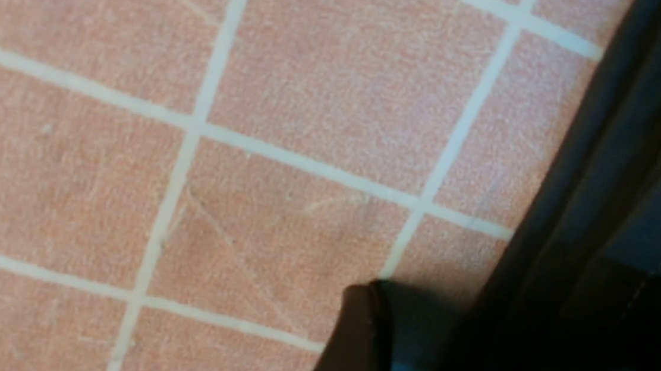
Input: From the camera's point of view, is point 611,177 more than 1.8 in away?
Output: Yep.
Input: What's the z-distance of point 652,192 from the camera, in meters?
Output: The camera is 0.107 m from point 652,192.
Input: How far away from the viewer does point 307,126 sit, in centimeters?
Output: I'd say 10.3 cm.
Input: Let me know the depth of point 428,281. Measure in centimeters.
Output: 11.9 cm, roughly.
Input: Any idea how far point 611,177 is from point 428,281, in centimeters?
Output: Looks like 4.2 cm.
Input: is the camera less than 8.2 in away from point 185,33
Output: Yep.
